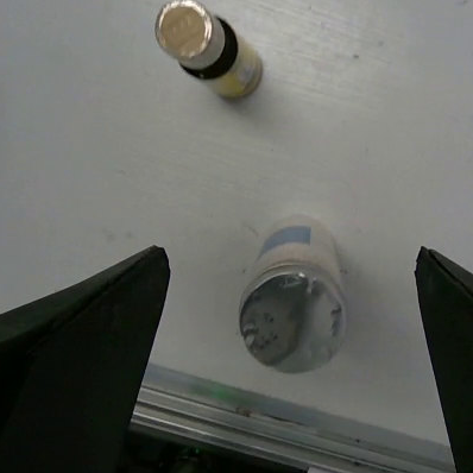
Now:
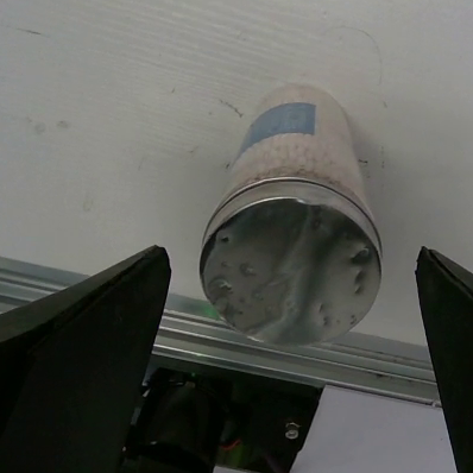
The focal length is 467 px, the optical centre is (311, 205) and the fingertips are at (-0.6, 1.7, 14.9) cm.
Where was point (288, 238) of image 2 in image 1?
[294, 298]
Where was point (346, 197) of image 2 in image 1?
[330, 279]
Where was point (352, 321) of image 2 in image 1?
[329, 355]
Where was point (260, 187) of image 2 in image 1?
[276, 269]
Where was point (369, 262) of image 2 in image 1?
[341, 315]
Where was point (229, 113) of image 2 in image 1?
[249, 233]
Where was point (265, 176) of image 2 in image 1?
[279, 263]
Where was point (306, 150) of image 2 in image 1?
[304, 253]
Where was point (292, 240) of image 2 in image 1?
[296, 300]
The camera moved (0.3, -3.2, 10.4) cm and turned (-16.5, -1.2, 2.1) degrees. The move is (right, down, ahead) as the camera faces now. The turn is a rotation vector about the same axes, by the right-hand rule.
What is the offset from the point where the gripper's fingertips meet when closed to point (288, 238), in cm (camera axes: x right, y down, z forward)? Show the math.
Match in image 1: (294, 298)
Lens distortion: small
Without the rotation = (294, 298) rotated by (16.5, 1.2, -2.1) degrees = (305, 163)
Parallax in y = 163 − 238 = -75 px
Pixels from centre = 163 − 205 = -42 px
Depth = (focal length × move down − pixels from centre × move ahead) / parallax = (467 × (-3.2) − (-42) × 10.4) / (-75) = (-1494.4 − (-436.8)) / (-75) = -1057.6 / (-75) = 14.1 cm
Right of the camera = (x − centre x) × depth / focal length = (288 − 311) × 14.1 / 467 = -0.7 cm
Down from the camera = (y − centre y) × depth / focal length = (238 − 205) × 14.1 / 467 = 1.0 cm
Offset = (right, down, depth) − fingertips = (-0.7, 1.0, 14.1) − (-0.6, 1.7, 14.9) = (-0.1, -0.7, -0.8) cm
Would closing now pinch that exact spot? maybe
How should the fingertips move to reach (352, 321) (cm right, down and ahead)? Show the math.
Match in image 1: (329, 355)
Lens distortion: small
Without the rotation = (329, 355) rotated by (16.5, 1.2, -2.1) degrees = (341, 215)
Parallax in y = 215 − 321 = -106 px
Pixels from centre = 215 − 205 = 10 px
Depth = (focal length × move down − pixels from centre × move ahead) / parallax = (467 × (-3.2) − 10 × 10.4) / (-106) = (-1494.4 − 104) / (-106) = -1598.4 / (-106) = 15.1 cm
Right of the camera = (x − centre x) × depth / focal length = (352 − 311) × 15.1 / 467 = 1.3 cm
Down from the camera = (y − centre y) × depth / focal length = (321 − 205) × 15.1 / 467 = 3.8 cm
Offset = (right, down, depth) − fingertips = (1.3, 3.8, 15.1) − (-0.6, 1.7, 14.9) = (1.9, 2.1, 0.2) cm
Would closing now pinch that exact spot? maybe
